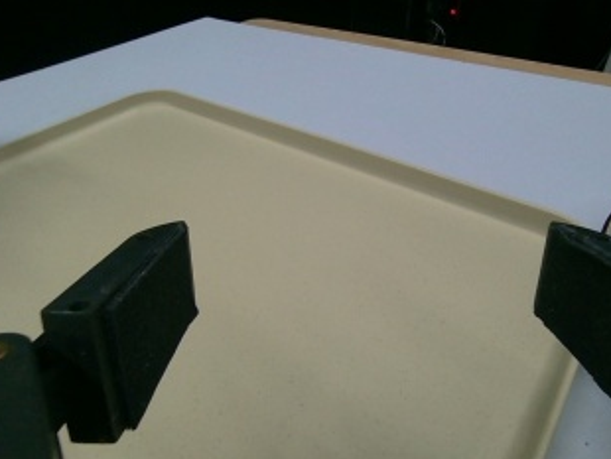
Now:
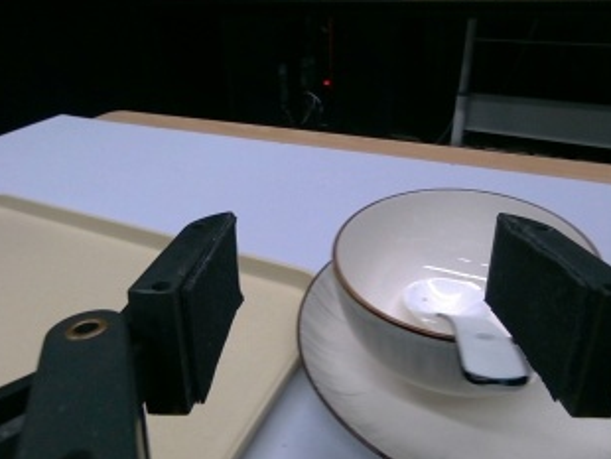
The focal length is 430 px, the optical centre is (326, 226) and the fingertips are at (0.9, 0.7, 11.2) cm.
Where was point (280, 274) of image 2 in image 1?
[514, 213]
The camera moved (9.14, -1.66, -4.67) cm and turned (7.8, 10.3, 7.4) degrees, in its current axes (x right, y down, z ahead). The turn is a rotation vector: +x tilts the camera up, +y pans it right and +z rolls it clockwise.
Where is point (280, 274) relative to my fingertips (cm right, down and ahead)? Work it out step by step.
Same point in image 1: (514, 213)
Lens distortion: small
Without the rotation = (514, 213) rotated by (-7.8, -10.3, -7.4) degrees = (429, 253)
Disparity in x = 429 - 280 = 149 px
Pixels from centre = 429 - 326 = 103 px
Depth = (focal length · move right - pixels from centre · move ahead) / disparity = (430 · 9.14 - 103 · (-4.67)) / 149 = (3930.2 - (-481.01)) / 149 = 4411.21 / 149 = 29.6 cm
Right of the camera = (x - centre x) · depth / focal length = (280 - 326) · 29.6 / 430 = -3.2 cm
Down from the camera = (y - centre y) · depth / focal length = (274 - 226) · 29.6 / 430 = 3.3 cm
From the fingertips = (right, down, depth) - fingertips = (-3.2, 3.3, 29.6) - (0.9, 0.7, 11.2) = (-4.1, 2.6, 18.4) cm
Would the fingertips close on that exact spot? no
